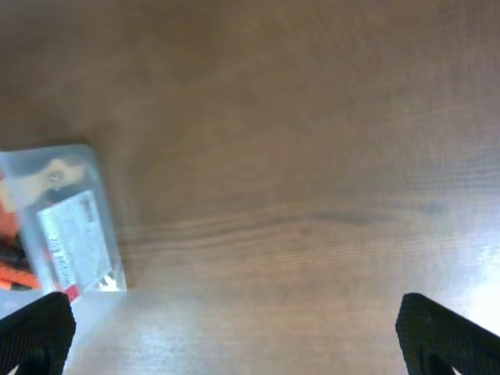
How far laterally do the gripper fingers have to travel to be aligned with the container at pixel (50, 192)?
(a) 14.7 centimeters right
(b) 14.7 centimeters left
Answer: b
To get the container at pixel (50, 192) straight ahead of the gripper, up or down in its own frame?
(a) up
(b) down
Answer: b
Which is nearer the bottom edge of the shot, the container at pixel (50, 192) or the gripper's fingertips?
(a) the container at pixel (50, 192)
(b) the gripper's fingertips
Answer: b
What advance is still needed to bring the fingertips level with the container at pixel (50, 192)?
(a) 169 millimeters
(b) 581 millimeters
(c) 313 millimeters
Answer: a
